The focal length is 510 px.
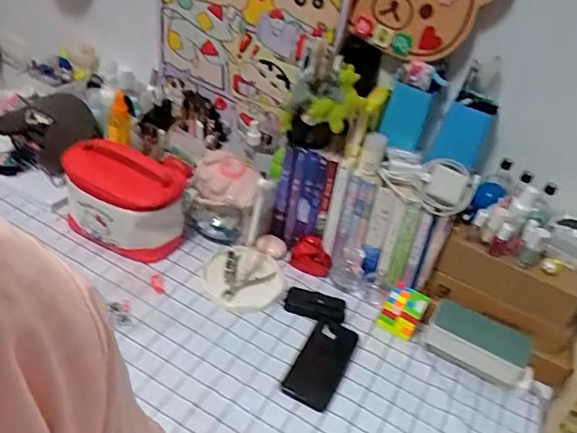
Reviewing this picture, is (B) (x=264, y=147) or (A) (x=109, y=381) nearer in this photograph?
(A) (x=109, y=381)

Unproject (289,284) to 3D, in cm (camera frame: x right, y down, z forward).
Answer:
(0.2, 12.3, 92.3)

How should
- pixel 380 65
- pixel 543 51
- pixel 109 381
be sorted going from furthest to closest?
pixel 380 65 → pixel 543 51 → pixel 109 381

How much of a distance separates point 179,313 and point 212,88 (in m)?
0.462

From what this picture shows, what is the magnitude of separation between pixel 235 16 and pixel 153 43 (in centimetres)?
21.7

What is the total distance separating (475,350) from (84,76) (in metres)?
0.928

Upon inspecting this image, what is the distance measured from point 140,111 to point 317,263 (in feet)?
1.673

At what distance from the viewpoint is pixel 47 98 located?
1.041 m

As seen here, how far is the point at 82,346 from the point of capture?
223mm

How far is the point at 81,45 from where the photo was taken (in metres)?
1.105

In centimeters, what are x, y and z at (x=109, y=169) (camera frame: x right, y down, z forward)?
(-29.3, -7.6, 83.6)

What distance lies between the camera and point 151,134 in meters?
1.039

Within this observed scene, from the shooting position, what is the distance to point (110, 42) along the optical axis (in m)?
1.081

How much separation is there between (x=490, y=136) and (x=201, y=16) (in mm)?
562

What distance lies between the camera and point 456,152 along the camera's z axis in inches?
39.39

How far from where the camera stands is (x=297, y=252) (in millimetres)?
952

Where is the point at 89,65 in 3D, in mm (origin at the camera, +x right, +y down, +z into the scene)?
(-434, -330, 1115)

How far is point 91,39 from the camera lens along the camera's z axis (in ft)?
3.589

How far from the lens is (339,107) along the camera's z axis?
0.796 metres

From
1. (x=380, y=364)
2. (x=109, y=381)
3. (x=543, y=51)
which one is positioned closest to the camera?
(x=109, y=381)

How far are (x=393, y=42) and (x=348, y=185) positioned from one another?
240 millimetres

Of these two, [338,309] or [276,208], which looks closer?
[338,309]

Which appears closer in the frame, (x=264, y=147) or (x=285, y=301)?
(x=285, y=301)
